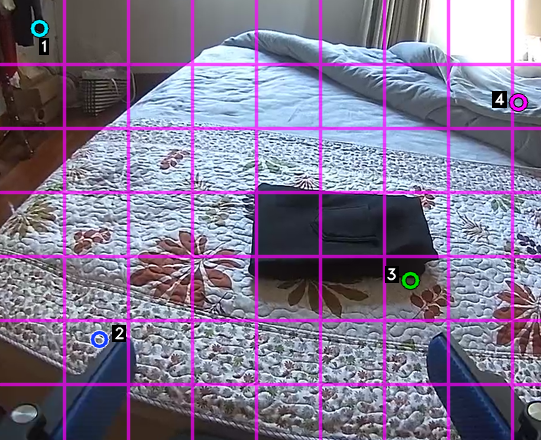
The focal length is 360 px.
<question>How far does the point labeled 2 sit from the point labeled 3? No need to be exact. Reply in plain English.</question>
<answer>Straight-line distance, the point labeled 3 to the point labeled 2: 20 inches.</answer>
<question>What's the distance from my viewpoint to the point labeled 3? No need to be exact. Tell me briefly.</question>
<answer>The scene depth at the point labeled 3 is 23 inches.</answer>
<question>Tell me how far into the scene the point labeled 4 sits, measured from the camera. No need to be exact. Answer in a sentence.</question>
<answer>In camera coordinates, the point labeled 4 has a depth of 38 inches.</answer>
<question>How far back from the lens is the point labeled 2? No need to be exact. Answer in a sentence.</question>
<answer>From the lens, the point labeled 2 is about 18 inches away.</answer>
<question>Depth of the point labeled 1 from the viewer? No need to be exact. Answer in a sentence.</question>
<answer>The image puts the point labeled 1 at a depth of 61 inches.</answer>
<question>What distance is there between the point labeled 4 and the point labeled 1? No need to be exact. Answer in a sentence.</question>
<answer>A straight line from the point labeled 4 to the point labeled 1 would be 92 inches long.</answer>
